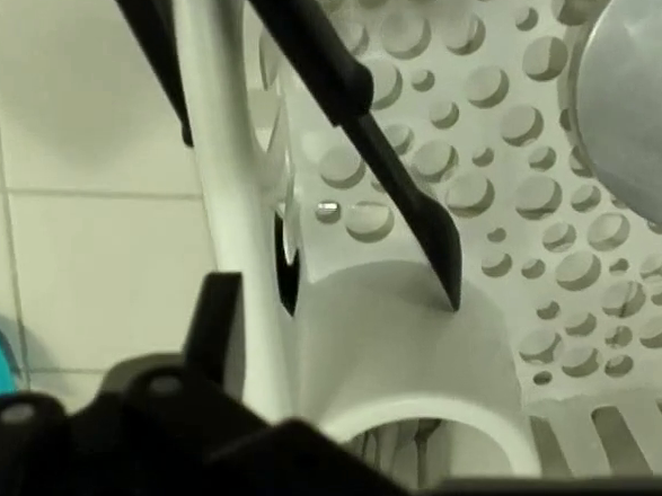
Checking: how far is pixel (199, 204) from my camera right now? 42.6 centimetres
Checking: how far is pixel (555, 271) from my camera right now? 45.4 centimetres
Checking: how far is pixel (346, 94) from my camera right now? 28.7 centimetres
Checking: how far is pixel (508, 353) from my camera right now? 43.3 centimetres
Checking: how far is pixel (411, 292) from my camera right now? 42.9 centimetres
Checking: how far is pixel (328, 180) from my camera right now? 41.6 centimetres
